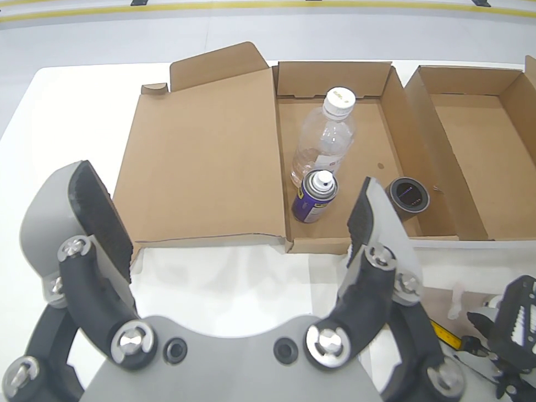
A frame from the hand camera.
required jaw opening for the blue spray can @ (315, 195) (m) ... 0.044
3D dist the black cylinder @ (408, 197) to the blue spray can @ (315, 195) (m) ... 0.143
